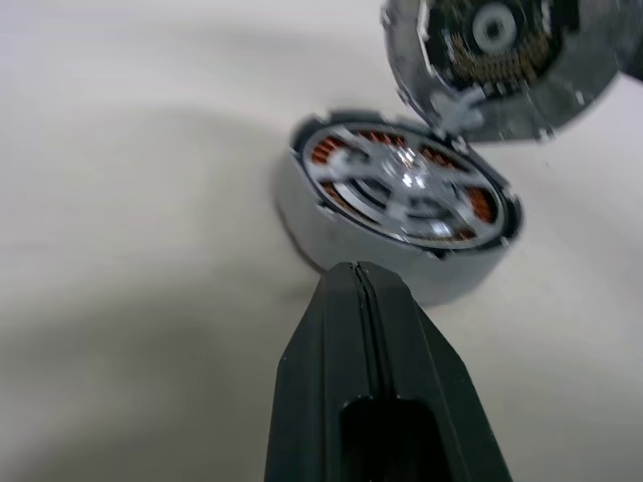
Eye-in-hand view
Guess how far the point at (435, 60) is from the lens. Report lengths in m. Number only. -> 0.16
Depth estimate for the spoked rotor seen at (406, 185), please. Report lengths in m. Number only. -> 0.16
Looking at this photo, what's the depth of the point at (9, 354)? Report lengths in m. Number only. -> 0.10
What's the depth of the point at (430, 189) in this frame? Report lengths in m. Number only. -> 0.16
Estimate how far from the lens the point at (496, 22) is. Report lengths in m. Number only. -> 0.14
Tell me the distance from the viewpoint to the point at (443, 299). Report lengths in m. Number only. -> 0.15
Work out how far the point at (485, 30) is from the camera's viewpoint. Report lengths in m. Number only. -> 0.15
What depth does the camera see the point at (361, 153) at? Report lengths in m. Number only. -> 0.17
